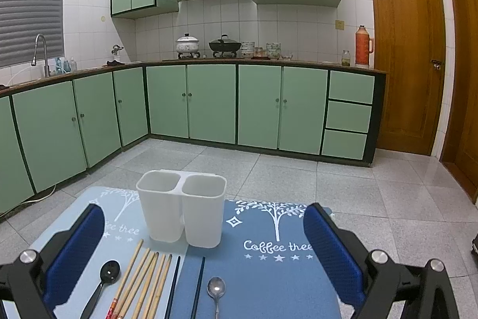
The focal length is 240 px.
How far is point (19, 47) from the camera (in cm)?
147.5
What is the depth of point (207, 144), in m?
2.272
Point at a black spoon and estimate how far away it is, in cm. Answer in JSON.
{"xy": [110, 269], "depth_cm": 34.2}
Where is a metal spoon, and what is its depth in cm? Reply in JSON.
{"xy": [215, 285], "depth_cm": 33.1}
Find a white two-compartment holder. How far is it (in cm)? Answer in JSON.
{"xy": [178, 202], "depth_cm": 39.2}
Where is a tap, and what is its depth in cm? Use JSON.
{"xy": [47, 72], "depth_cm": 166.5}
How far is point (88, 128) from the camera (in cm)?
170.7
